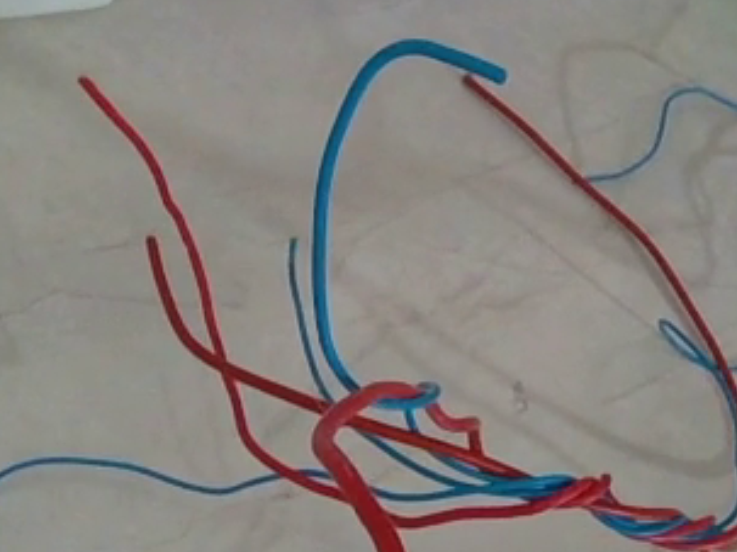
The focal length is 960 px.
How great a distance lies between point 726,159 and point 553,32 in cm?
8.9

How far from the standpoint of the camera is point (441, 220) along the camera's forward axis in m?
0.358

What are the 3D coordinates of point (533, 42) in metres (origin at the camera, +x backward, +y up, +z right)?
(-0.395, 0.097, 0.069)

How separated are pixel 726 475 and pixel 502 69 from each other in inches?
7.03

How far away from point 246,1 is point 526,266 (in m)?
0.150

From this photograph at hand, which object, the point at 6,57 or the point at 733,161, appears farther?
the point at 733,161

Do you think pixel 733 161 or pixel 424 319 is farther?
pixel 733 161

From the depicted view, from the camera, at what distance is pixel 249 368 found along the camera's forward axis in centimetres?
32.5

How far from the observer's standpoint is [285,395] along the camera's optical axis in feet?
1.064

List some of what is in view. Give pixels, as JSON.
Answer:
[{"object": "red cable", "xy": [368, 524]}]

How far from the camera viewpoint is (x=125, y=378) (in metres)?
0.317

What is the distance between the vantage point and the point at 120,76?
35.5cm

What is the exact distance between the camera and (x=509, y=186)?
369mm

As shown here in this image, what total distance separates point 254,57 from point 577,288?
15.1cm

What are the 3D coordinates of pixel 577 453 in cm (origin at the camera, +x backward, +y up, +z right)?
(-33.6, -6.3, 7.4)

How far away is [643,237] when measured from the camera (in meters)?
0.372

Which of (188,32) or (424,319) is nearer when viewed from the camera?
(424,319)

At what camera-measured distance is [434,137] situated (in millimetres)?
371
